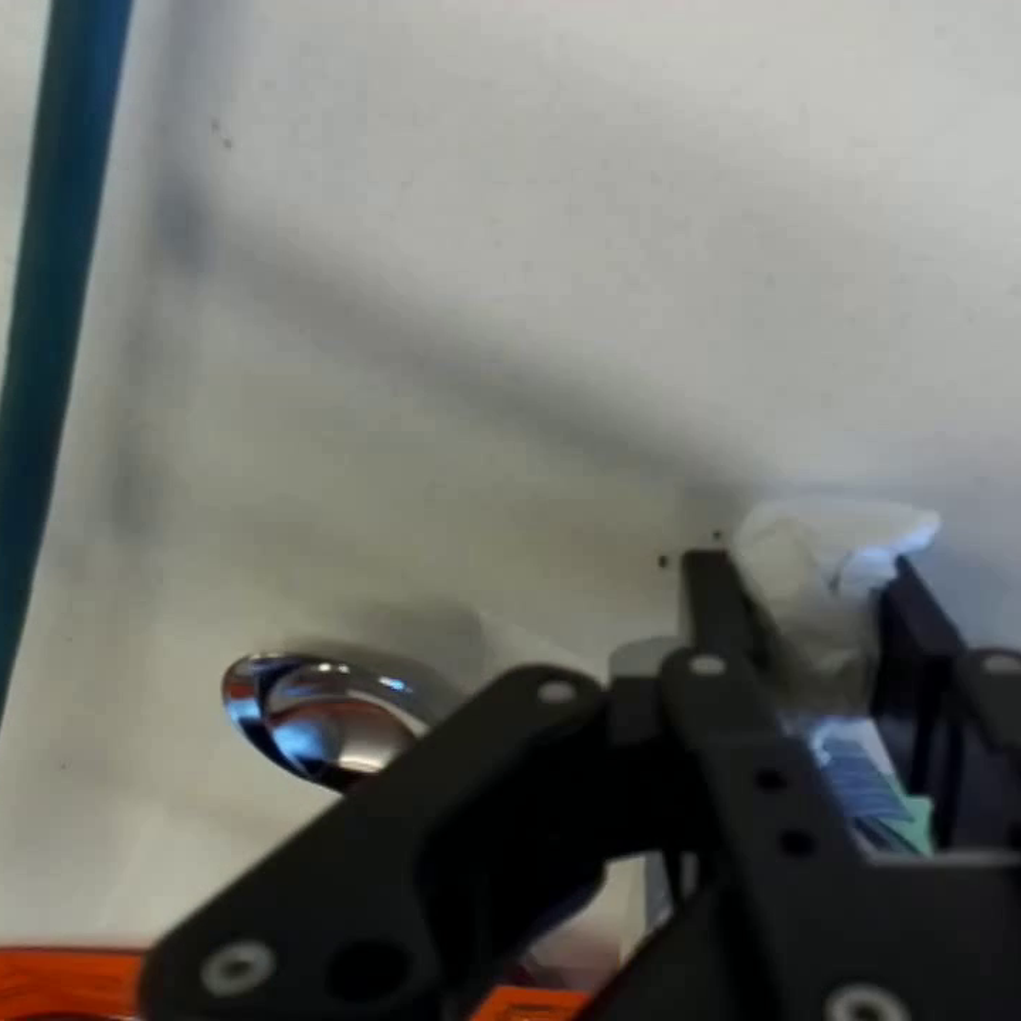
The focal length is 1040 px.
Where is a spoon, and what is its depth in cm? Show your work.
Pixel: (324, 716)
Endpoints: (306, 777), (344, 660)
Apparent span = √((344 − 306)² + (777 − 660)²) = 123 px
Actual span ≈ 2.3 cm
Depth = focal length × actual span ÷ apparent span = 1040 × 2.3 ÷ 123 = 19.4 cm
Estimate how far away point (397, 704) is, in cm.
18.7
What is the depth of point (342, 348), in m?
0.163
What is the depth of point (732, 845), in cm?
8.8
